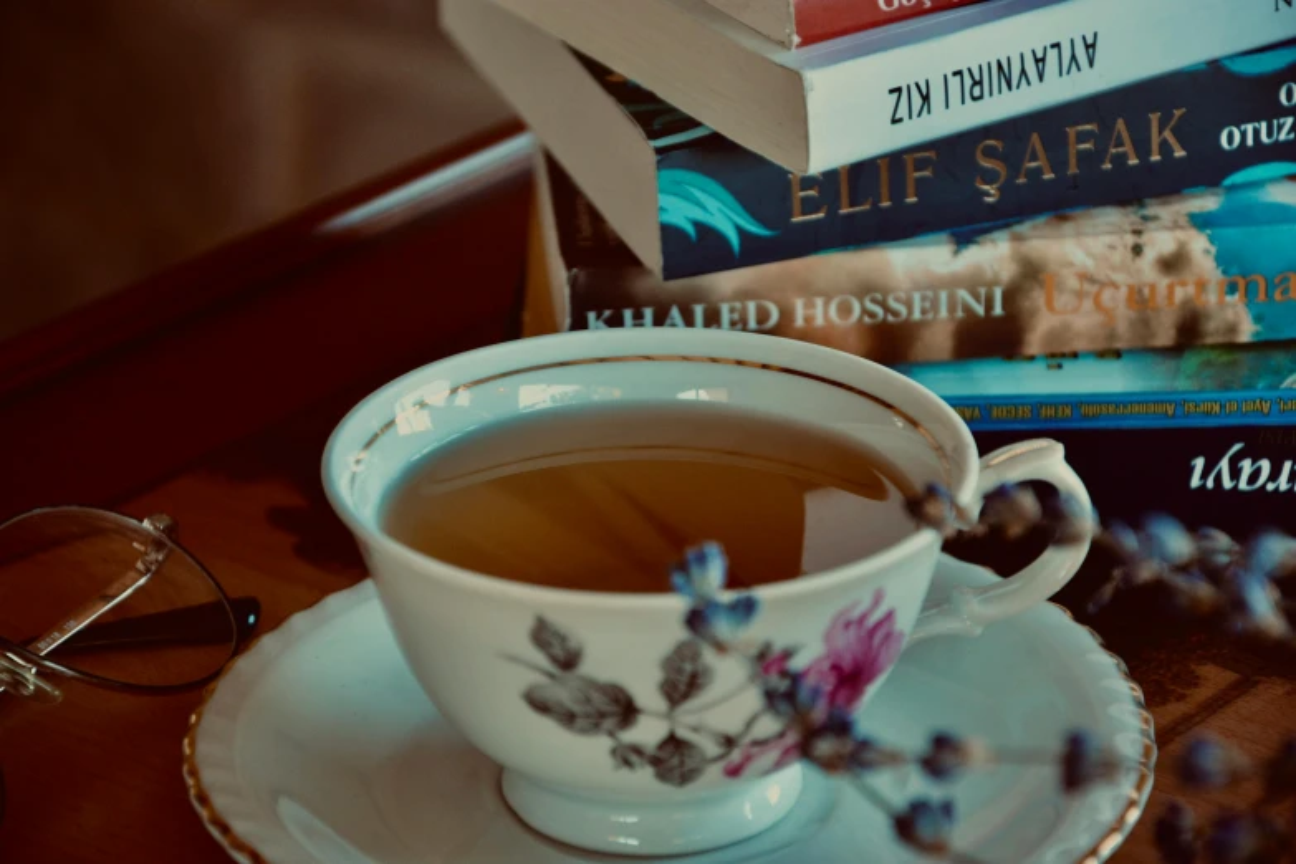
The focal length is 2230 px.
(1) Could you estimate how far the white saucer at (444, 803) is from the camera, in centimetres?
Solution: Roughly 33.9 cm.
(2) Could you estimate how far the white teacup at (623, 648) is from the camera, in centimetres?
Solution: Roughly 30.0 cm.
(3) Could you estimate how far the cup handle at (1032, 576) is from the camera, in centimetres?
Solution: Roughly 34.3 cm.
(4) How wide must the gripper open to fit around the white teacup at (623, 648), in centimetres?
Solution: That'd be about 10.1 cm.
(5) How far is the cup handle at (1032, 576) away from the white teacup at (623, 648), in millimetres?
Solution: Looks like 77 mm.
